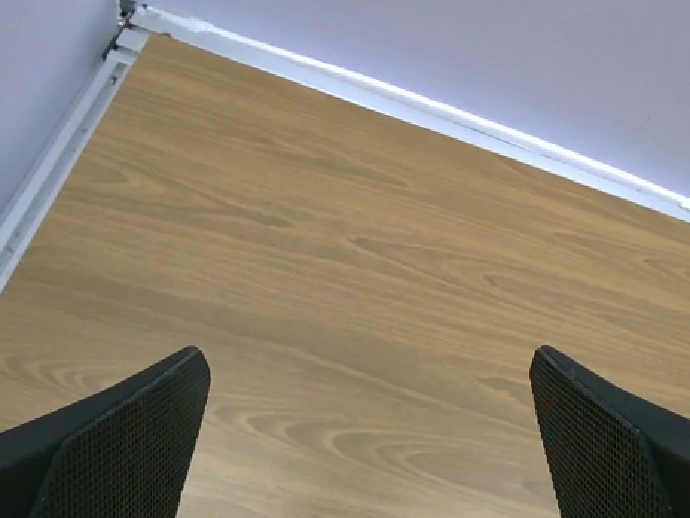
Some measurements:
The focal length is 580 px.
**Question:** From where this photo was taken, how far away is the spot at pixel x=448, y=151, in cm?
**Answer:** 56.5 centimetres

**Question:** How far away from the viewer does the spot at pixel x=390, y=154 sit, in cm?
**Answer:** 54.9 centimetres

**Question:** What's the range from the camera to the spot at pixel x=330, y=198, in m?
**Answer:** 0.515 metres

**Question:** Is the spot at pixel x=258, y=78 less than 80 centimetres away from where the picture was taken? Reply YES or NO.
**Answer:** YES

